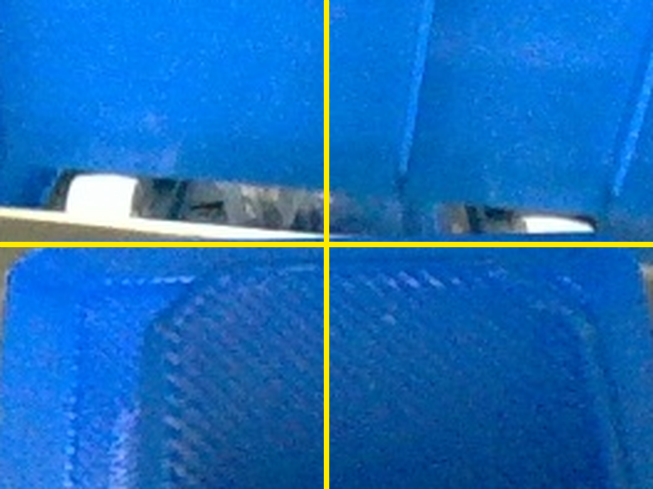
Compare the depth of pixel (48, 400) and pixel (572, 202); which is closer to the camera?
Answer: pixel (48, 400)
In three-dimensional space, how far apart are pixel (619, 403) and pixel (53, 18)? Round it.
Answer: 0.27 m
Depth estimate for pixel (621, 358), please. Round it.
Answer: 0.07 m
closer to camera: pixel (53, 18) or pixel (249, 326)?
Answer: pixel (249, 326)
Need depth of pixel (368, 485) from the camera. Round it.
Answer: 0.06 m
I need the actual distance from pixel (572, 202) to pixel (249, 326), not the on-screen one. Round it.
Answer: 0.28 m
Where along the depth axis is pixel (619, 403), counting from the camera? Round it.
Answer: 0.07 m
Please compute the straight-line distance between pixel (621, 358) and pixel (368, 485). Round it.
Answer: 0.02 m
